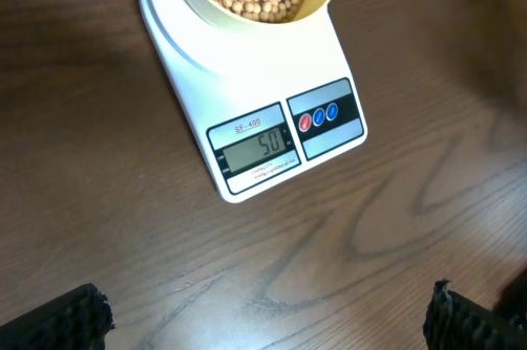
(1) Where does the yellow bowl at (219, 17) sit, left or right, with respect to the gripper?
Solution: left
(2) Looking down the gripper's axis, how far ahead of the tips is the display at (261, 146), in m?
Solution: about 0.190 meters
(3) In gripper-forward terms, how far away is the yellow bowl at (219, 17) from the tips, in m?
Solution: about 0.165 meters
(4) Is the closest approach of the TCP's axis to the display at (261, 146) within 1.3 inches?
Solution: yes
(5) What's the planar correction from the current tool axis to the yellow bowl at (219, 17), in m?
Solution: left: 0.031 meters / up: 0.075 meters
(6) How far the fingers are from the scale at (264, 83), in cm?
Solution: about 21.2 centimeters
